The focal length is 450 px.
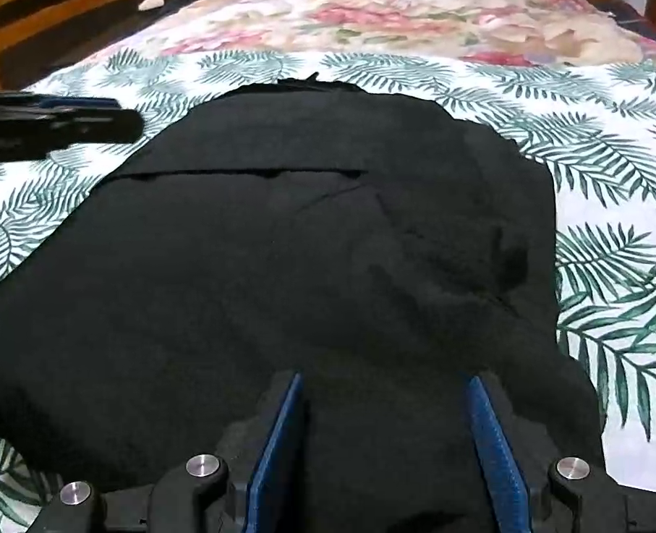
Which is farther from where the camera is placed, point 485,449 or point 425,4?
point 425,4

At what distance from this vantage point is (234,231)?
17.6 cm

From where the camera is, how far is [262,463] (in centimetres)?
8.0

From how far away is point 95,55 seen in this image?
0.884 meters

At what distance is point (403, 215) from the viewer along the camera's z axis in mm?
170

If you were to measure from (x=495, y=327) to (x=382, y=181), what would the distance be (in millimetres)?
86

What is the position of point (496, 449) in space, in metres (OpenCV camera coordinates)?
(0.035, 0.039, 0.083)

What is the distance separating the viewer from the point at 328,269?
153 mm

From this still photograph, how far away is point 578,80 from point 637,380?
475mm

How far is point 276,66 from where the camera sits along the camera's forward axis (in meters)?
0.590

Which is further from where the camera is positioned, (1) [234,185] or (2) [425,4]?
(2) [425,4]

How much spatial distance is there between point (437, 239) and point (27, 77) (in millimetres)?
1670

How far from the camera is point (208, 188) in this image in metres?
0.201

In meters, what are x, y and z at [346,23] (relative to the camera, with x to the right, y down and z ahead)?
(0.025, -0.504, 0.827)

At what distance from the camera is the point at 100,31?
4.786ft

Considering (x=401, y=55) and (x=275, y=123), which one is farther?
(x=401, y=55)

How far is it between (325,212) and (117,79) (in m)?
0.630
